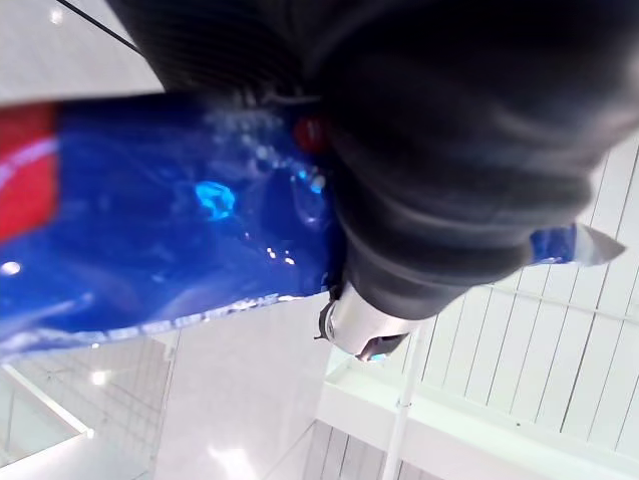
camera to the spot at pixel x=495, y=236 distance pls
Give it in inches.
Approximately 2.7 in.
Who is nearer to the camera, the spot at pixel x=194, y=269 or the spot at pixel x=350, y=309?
The spot at pixel x=194, y=269.
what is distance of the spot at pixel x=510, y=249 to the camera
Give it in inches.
Approximately 2.8 in.
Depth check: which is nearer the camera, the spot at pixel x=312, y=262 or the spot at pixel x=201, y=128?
The spot at pixel x=201, y=128.
